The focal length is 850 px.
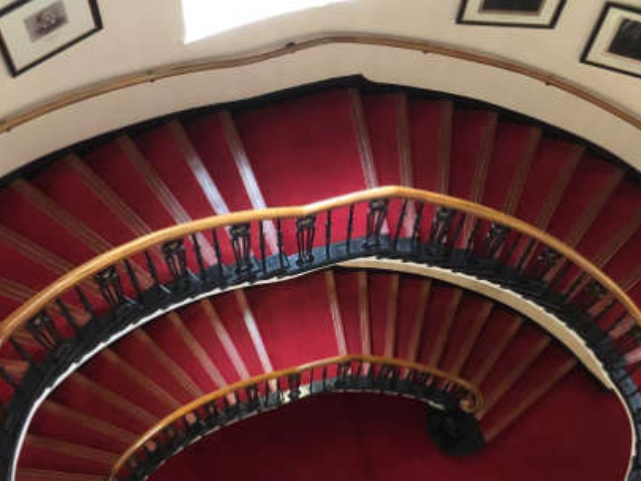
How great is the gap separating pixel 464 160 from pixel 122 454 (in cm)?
417

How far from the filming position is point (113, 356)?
7471mm

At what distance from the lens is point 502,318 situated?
8971mm

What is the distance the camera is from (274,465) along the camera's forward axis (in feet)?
30.3

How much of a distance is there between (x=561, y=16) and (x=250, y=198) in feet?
10.4

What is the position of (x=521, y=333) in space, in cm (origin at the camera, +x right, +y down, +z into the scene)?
(209, 95, 902)

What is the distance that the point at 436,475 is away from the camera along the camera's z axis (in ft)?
29.8

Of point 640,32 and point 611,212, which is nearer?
point 640,32

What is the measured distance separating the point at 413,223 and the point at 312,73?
1834 millimetres

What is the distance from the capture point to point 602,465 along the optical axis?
858 cm

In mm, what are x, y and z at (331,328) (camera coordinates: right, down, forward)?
(99, 798, 7913)

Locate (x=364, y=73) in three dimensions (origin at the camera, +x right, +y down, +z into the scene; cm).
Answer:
(44, -166, 833)

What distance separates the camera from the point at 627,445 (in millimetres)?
8561

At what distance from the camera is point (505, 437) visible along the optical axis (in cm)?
897

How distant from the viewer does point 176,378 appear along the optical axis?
755 centimetres

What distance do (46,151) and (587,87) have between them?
16.6ft

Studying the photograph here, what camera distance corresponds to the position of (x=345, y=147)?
7.97 meters

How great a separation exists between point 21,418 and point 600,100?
5778mm

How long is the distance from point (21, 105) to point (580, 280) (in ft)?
16.0

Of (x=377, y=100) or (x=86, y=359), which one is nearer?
(x=86, y=359)
